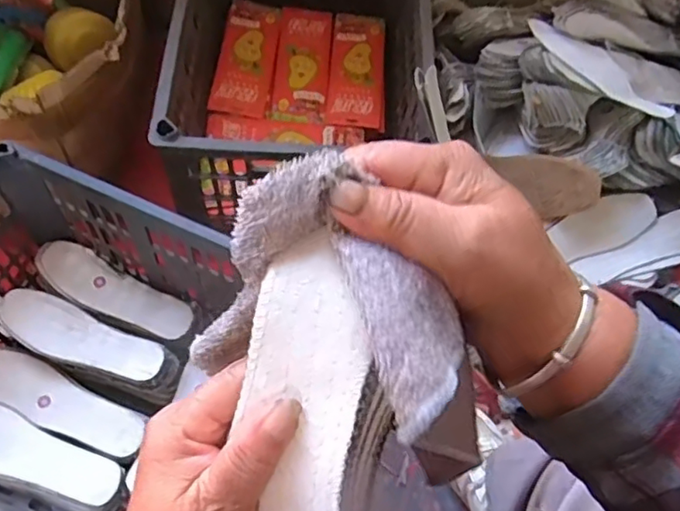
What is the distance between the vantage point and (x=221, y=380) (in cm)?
26.4

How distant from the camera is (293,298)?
9.28 inches

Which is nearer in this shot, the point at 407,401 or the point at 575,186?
the point at 407,401

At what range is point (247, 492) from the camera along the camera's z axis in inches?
9.61

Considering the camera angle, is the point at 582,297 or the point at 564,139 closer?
the point at 582,297

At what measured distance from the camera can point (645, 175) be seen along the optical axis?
0.808 meters

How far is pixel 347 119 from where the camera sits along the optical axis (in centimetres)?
97.1

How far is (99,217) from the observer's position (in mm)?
702

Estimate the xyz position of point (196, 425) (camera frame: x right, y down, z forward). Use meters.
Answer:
(-0.063, 0.074, 0.257)

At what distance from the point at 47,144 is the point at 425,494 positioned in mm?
661

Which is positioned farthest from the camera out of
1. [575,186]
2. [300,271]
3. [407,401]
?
[575,186]

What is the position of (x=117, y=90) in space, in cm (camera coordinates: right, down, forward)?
(-33.6, -24.8, 89.4)

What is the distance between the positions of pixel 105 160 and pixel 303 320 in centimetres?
74.7

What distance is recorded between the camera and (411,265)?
0.228 meters

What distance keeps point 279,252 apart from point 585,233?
64.7cm

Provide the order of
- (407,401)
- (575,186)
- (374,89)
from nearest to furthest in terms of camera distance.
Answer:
(407,401) → (575,186) → (374,89)

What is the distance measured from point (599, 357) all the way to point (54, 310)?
69.1cm

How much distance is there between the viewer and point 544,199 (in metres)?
0.779

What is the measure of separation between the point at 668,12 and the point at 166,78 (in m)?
0.673

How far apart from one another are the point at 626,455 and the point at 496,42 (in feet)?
2.305

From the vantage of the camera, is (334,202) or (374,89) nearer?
(334,202)

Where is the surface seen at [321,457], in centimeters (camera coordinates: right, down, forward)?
(-0.8, 8.3, 24.3)

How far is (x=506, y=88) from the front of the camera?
824 millimetres
